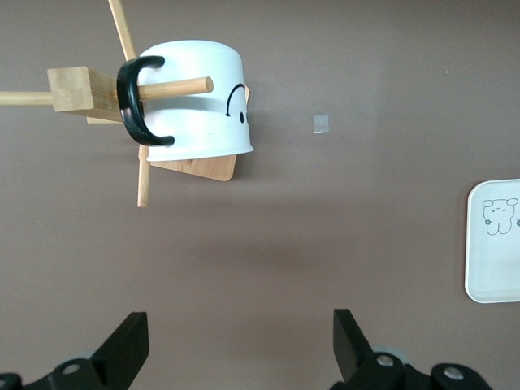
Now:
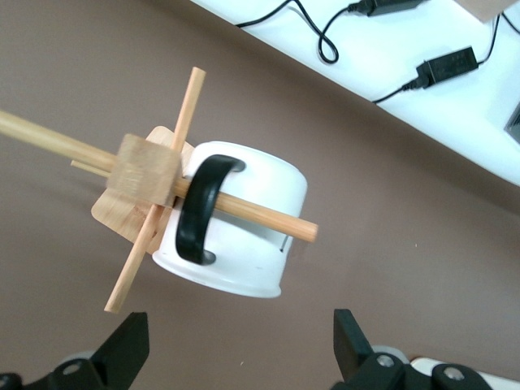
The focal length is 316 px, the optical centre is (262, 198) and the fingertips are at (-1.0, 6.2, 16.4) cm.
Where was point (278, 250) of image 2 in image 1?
[224, 115]
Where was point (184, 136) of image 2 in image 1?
[133, 53]
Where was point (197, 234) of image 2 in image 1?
[137, 123]
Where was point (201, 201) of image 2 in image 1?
[127, 97]
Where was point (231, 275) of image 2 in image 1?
[193, 146]
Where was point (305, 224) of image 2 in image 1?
[199, 79]
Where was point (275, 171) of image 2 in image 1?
[192, 51]
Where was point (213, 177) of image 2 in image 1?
[128, 76]
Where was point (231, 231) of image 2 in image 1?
[175, 114]
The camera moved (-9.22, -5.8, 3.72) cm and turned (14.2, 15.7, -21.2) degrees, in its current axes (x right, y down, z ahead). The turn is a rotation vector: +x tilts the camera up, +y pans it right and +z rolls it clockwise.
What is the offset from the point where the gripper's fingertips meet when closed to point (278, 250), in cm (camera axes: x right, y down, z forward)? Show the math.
Match in image 1: (224, 115)
Lens distortion: small
Without the rotation = (224, 115) rotated by (-14.2, -15.7, 21.2) degrees = (156, 167)
Parallax in x = 156 − 278 = -122 px
Pixels from centre = 156 − 262 = -106 px
Depth = (focal length × move right − pixels from centre × move ahead) ÷ parallax = (316 × (-9.22) − (-106) × 3.72) ÷ (-122) = (-2913.52 − (-394.32)) ÷ (-122) = -2519.2 ÷ (-122) = 20.6 cm
Right of the camera = (x − centre x) × depth ÷ focal length = (278 − 262) × 20.6 ÷ 316 = 1.0 cm
Down from the camera = (y − centre y) × depth ÷ focal length = (250 − 198) × 20.6 ÷ 316 = 3.4 cm
Offset = (right, down, depth) − fingertips = (1.0, 3.4, 20.6) − (-1.0, 6.2, 16.4) = (2.0, -2.8, 4.2) cm
Between the fingers? no
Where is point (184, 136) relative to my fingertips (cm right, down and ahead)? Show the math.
Match in image 1: (133, 53)
Lens distortion: small
Without the rotation = (133, 53) rotated by (-14.2, -15.7, 21.2) degrees = (92, 73)
Parallax in x = 92 − 184 = -92 px
Pixels from centre = 92 − 262 = -170 px
Depth = (focal length × move right − pixels from centre × move ahead) ÷ parallax = (316 × (-9.22) − (-170) × 3.72) ÷ (-92) = (-2913.52 − (-632.4)) ÷ (-92) = -2281.12 ÷ (-92) = 24.8 cm
Right of the camera = (x − centre x) × depth ÷ focal length = (184 − 262) × 24.8 ÷ 316 = -6.1 cm
Down from the camera = (y − centre y) × depth ÷ focal length = (136 − 198) × 24.8 ÷ 316 = -4.9 cm
Offset = (right, down, depth) − fingertips = (-6.1, -4.9, 24.8) − (-1.0, 6.2, 16.4) = (-5.1, -11.1, 8.4) cm
Between the fingers? no
